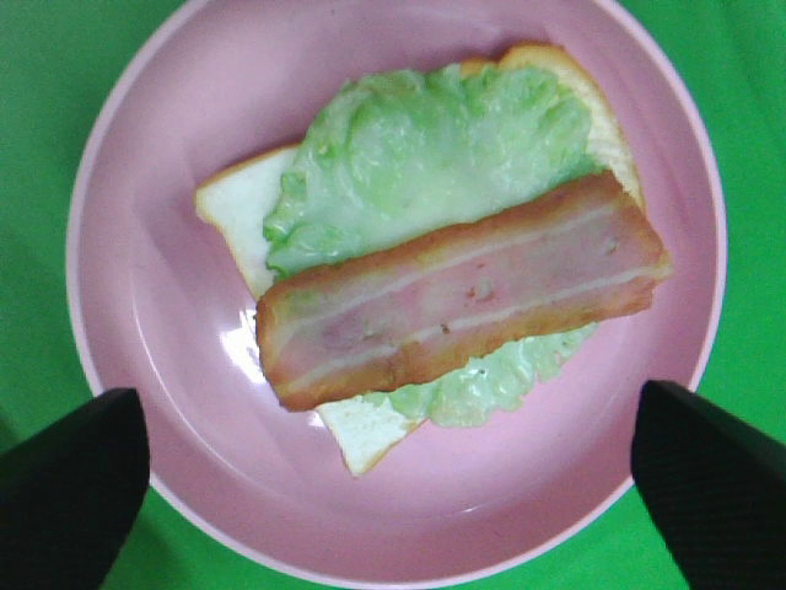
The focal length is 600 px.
How long is a straight line from the fingertips to the reddish bacon strip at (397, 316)?
Answer: 7.3 centimeters.
